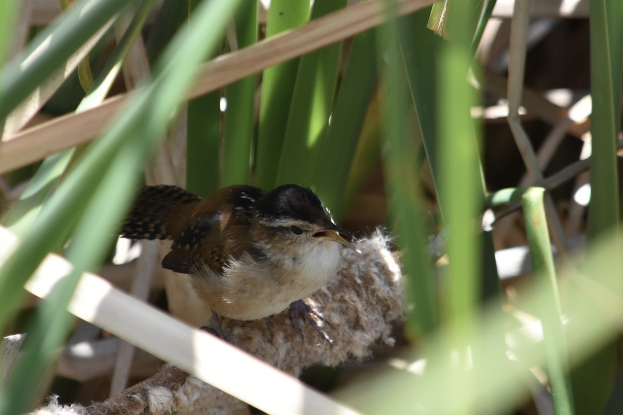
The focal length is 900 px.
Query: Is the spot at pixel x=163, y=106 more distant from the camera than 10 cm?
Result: Yes
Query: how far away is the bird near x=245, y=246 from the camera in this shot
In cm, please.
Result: 40.1 cm
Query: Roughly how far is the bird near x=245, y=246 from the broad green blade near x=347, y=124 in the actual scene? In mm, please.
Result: 73 mm
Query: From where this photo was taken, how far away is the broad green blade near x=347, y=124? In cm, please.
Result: 37.5 cm
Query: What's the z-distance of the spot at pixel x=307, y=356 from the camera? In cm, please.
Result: 38.6 cm
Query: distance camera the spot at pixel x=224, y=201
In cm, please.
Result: 40.3 cm
